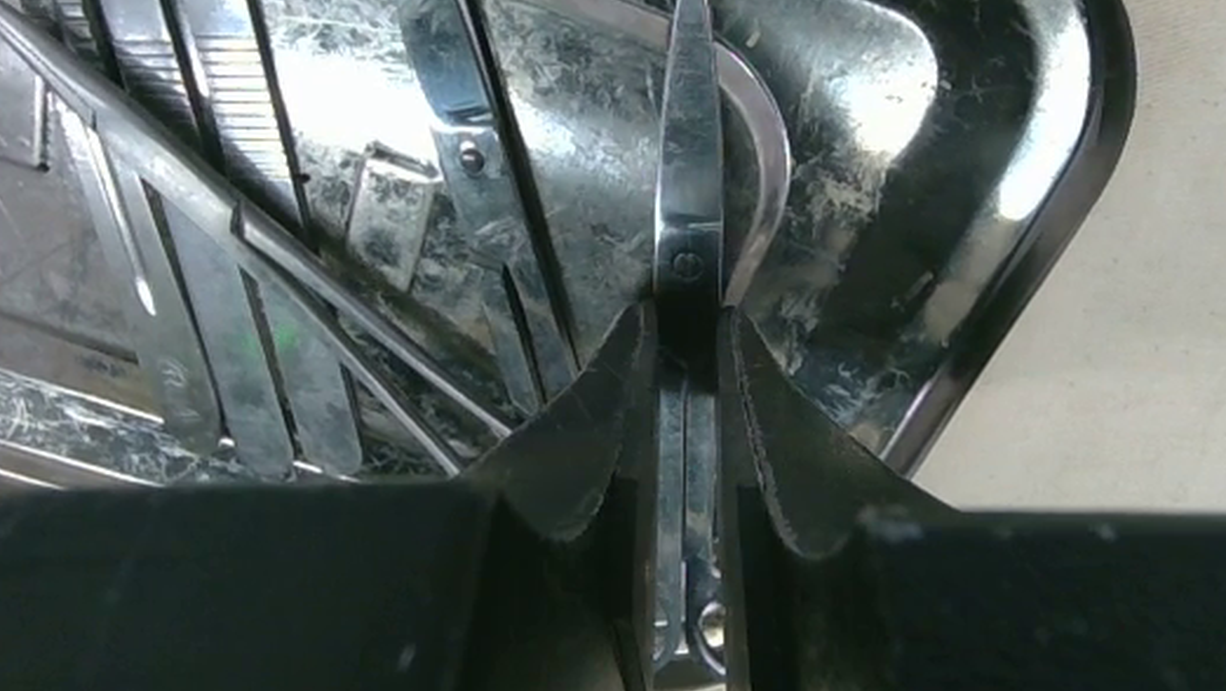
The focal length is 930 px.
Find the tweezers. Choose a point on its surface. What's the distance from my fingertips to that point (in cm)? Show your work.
Where the fingertips would meet: pixel (688, 328), depth ≈ 14.9 cm
Tweezers: pixel (482, 160), depth ≈ 13.5 cm
Forward = object depth - fingertip depth = 13.5 - 14.9 = -1.4 cm
Right of the fingertips ≈ -3.0 cm
Down from the fingertips ≈ -2.6 cm
Straight-line distance = sqrt(forward^2 + right^2 + down^2) = sqrt((-1.4)^2 + (-3.0)^2 + (-2.6)^2) = 4.2 cm
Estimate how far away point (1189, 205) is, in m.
0.135
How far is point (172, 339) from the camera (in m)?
0.154
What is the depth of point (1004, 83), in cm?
12.4
